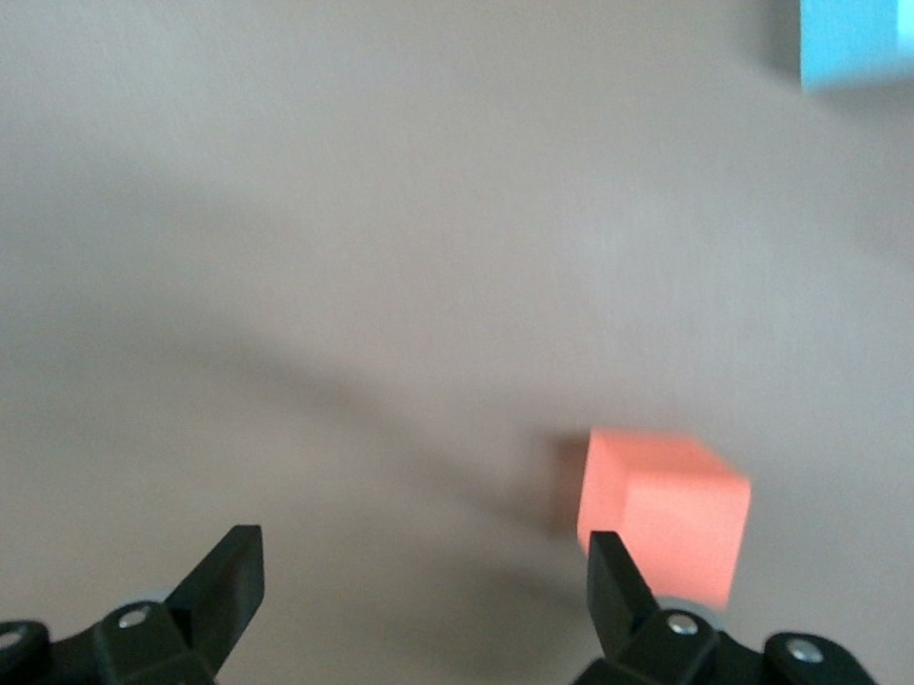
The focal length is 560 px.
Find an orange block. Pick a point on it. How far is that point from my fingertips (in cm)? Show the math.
Where the fingertips would meet: pixel (426, 557), depth ≈ 16.4 cm
Orange block: pixel (661, 491), depth ≈ 23.5 cm
Forward = object depth - fingertip depth = 23.5 - 16.4 = 7.1 cm
Right of the fingertips ≈ 9.6 cm
Down from the fingertips ≈ -0.1 cm
Total distance = √(forward² + right² + down²) = √(7.1² + 9.6² + (-0.1)²) = 11.9 cm
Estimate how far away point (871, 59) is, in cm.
23.5
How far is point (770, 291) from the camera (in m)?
0.295
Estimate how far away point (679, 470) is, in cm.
25.1
